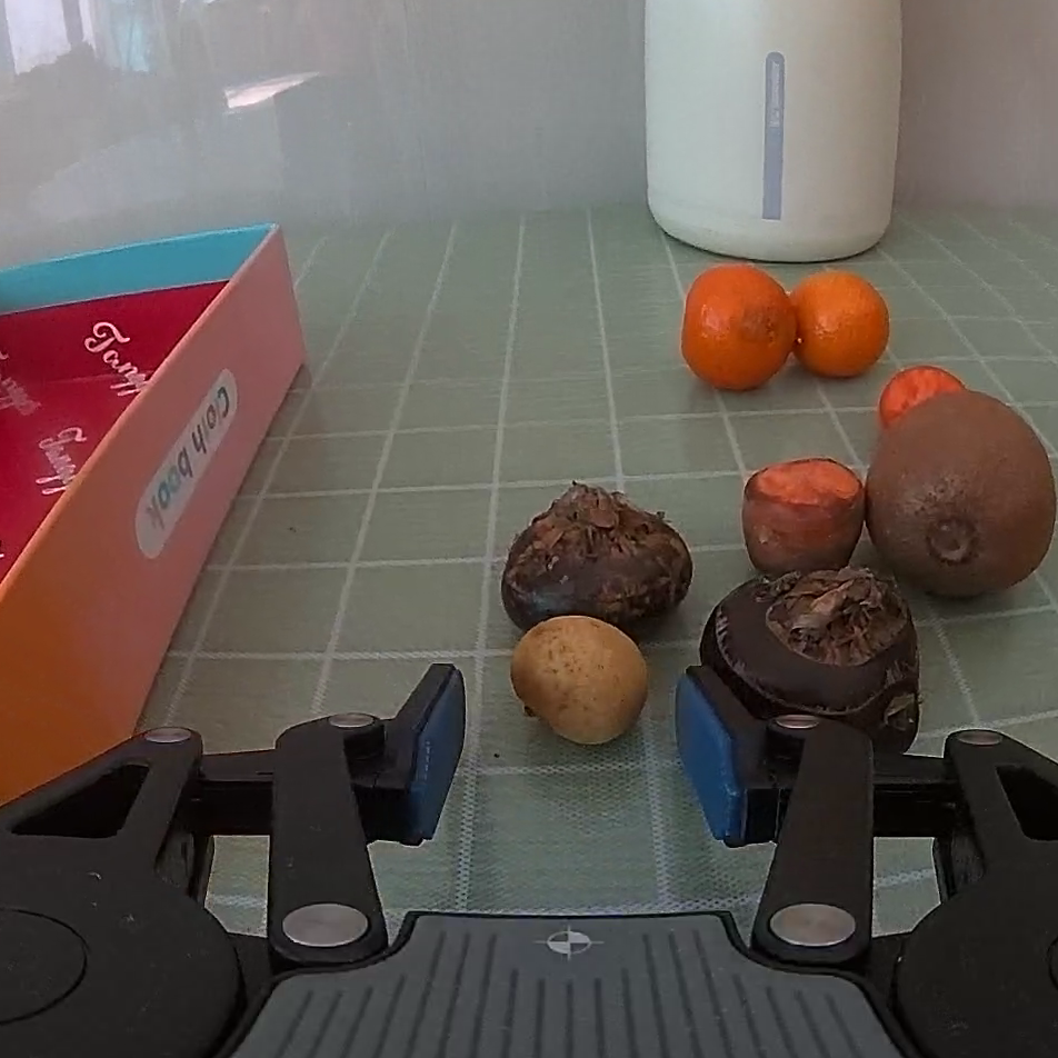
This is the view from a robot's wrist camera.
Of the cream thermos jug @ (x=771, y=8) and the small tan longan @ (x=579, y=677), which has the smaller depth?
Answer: the small tan longan
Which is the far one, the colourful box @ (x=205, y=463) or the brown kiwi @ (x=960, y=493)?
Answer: the colourful box
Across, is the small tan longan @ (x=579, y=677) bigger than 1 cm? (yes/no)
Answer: yes
